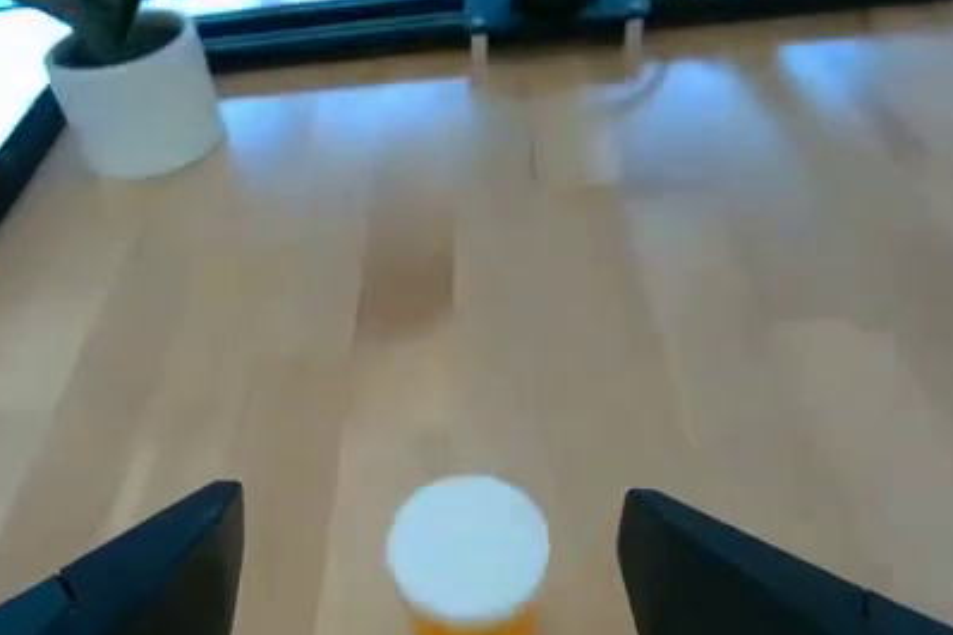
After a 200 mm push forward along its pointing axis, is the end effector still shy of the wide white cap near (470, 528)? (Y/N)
N.

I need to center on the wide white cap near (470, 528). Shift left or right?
Right.

